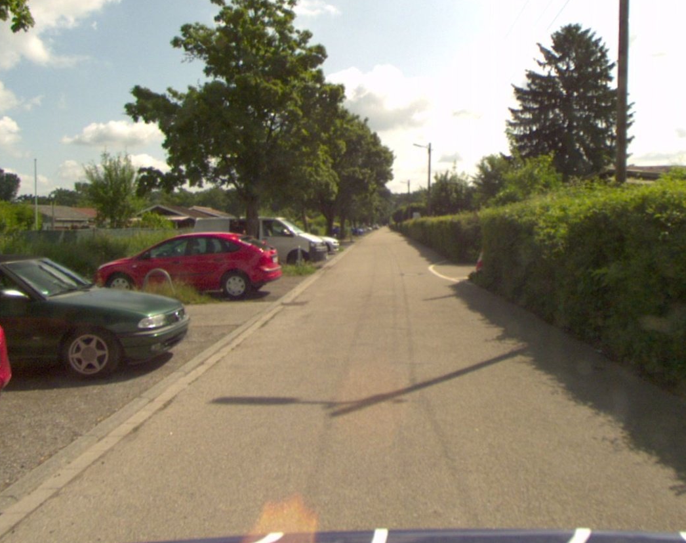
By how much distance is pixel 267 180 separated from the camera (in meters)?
19.3

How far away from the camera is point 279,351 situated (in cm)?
833

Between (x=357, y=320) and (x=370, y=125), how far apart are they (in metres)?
41.9

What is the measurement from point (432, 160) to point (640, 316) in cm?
4082

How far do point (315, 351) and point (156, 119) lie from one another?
14.2 meters

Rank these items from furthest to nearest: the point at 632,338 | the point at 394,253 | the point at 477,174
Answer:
the point at 477,174 → the point at 394,253 → the point at 632,338

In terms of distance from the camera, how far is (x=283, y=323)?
10671 millimetres

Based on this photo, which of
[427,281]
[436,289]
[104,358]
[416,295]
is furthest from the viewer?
[427,281]

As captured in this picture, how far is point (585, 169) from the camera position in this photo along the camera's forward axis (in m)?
43.3

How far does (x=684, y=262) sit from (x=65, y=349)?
21.6 ft

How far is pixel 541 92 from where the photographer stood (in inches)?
1796

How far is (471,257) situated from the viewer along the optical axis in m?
22.0

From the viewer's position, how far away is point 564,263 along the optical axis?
26.4 ft

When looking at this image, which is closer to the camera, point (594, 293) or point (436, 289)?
point (594, 293)

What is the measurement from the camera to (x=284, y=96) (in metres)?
16.9

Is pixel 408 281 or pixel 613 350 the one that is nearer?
pixel 613 350

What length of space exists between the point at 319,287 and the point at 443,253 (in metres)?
12.2

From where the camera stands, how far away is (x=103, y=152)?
30.3 m

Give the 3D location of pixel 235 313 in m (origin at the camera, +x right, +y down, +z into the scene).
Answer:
(-2.08, 0.80, 12.06)

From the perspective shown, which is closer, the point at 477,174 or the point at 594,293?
the point at 594,293

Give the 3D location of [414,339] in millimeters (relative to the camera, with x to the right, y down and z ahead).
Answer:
(1088, 967, 8767)

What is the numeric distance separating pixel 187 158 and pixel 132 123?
2711 millimetres

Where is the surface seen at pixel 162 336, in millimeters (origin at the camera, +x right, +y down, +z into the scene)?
(-1993, 707, 6945)
